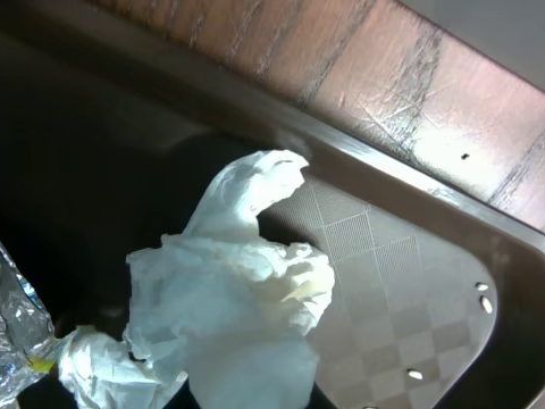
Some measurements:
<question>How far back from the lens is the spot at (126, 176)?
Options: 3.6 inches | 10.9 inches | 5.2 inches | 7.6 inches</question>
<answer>3.6 inches</answer>
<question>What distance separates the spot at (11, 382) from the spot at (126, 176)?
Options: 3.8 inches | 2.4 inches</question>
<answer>2.4 inches</answer>
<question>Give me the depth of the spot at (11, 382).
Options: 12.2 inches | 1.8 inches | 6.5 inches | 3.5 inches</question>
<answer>3.5 inches</answer>
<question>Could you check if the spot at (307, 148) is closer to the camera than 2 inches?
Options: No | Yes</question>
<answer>No</answer>
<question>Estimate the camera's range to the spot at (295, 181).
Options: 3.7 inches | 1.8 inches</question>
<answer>3.7 inches</answer>
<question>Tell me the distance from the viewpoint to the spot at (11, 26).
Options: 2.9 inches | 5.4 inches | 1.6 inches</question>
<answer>2.9 inches</answer>
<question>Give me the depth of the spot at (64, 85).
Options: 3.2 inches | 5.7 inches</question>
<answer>3.2 inches</answer>
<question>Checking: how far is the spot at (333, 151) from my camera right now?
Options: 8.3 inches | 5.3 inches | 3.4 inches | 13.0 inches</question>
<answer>3.4 inches</answer>
